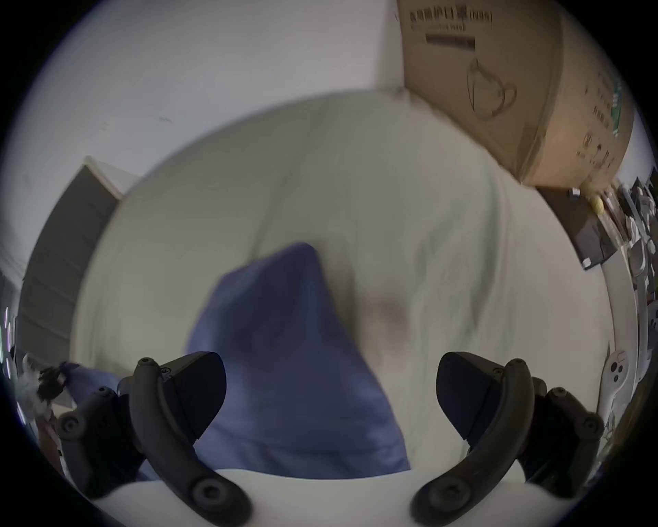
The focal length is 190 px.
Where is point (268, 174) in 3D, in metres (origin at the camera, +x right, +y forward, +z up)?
(-0.090, 0.263, 0.134)

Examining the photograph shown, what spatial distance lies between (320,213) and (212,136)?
58.0 cm

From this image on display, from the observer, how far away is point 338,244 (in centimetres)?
18.2

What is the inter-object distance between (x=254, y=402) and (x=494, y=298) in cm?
22.1

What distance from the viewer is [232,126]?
469mm

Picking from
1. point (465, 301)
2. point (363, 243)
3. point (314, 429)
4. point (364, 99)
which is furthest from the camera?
point (364, 99)

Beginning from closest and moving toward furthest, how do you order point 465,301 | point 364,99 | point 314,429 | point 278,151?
1. point 314,429
2. point 465,301
3. point 278,151
4. point 364,99

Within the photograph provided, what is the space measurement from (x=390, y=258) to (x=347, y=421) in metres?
0.135

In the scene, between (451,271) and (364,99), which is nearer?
(451,271)

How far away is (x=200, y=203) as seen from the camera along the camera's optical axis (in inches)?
10.53

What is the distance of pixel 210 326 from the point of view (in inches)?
6.03

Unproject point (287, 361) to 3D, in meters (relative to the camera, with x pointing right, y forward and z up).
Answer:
(-0.032, 0.136, -0.075)

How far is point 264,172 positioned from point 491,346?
34.9cm

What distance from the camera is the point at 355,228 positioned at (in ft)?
0.618

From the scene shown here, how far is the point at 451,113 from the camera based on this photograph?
307 mm

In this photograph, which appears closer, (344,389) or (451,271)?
(344,389)

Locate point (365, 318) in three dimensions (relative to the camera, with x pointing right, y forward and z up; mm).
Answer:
(28, 146, -43)

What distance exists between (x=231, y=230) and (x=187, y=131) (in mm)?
737

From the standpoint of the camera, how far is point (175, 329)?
16.6 centimetres

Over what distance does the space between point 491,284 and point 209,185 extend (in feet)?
1.401

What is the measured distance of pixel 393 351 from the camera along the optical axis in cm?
13.0

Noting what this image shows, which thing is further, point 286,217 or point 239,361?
point 286,217

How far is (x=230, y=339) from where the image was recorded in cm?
14.6
